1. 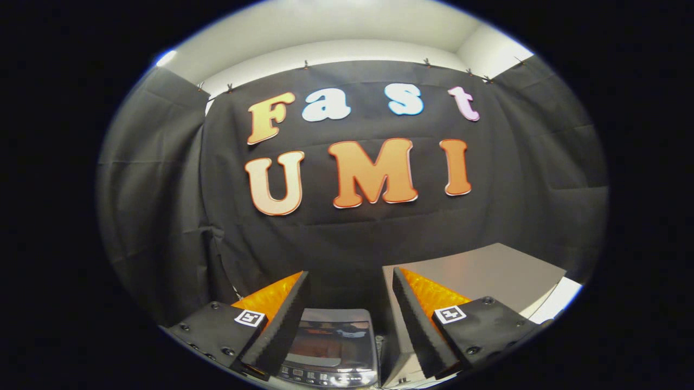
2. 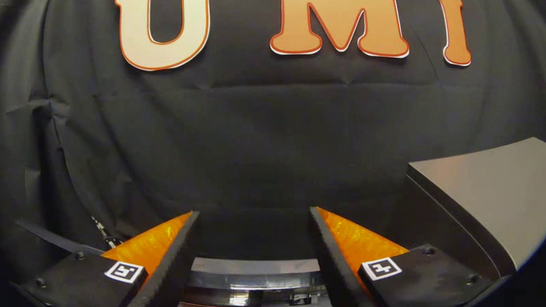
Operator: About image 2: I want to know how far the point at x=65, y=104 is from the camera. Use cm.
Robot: 44.6 centimetres.
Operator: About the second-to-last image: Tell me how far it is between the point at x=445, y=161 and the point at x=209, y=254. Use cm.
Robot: 126.8 centimetres.
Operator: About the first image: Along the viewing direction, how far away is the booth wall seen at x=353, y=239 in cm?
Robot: 73.0 centimetres.
